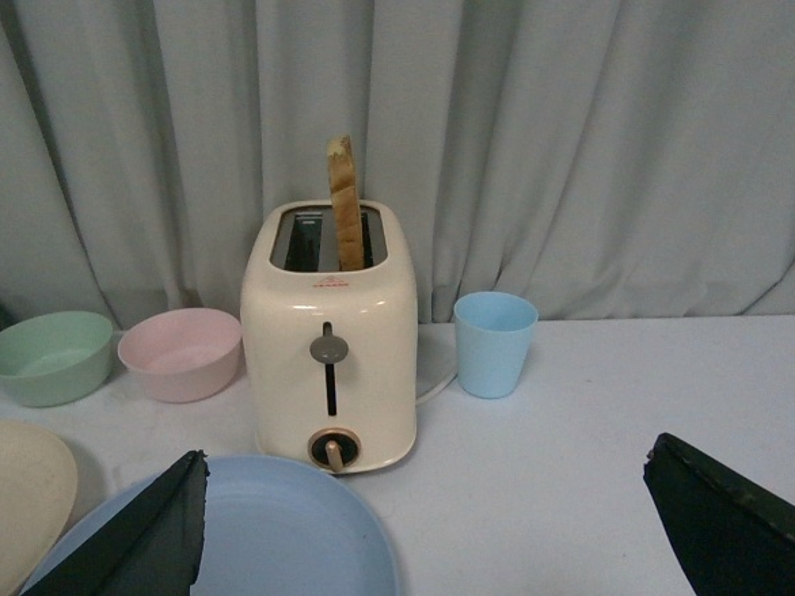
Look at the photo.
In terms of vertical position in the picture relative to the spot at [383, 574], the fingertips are further up.
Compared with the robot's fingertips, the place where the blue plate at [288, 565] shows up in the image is lower.
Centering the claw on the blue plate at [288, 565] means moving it 58 millimeters left and 251 millimeters down.
